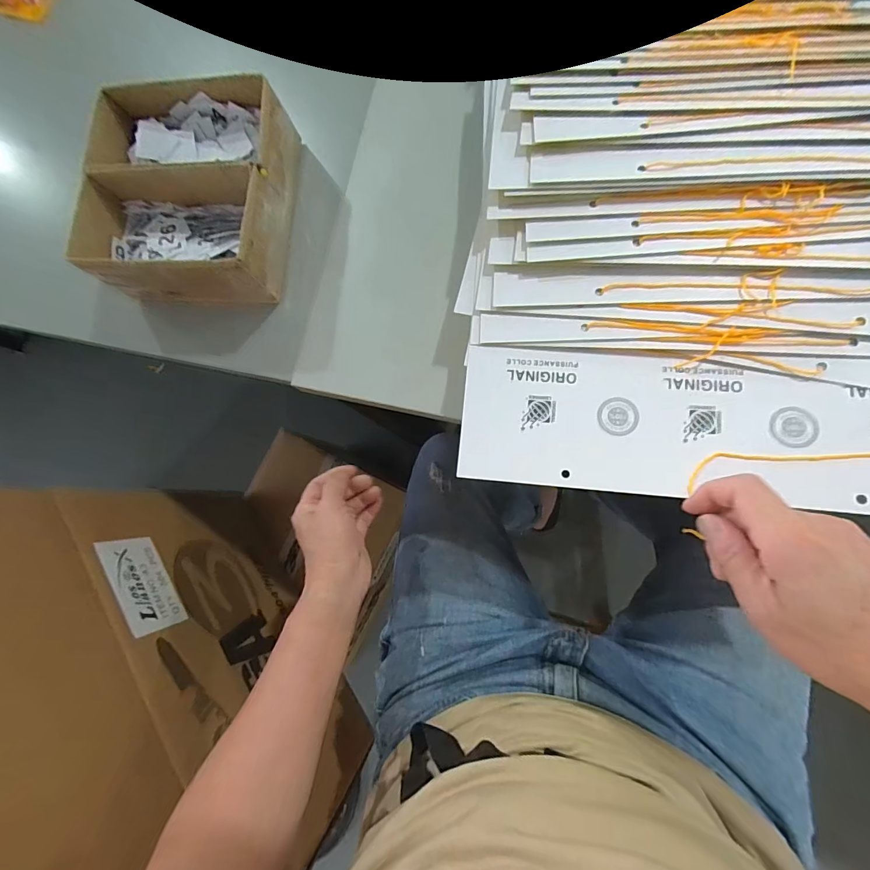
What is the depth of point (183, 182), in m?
0.353
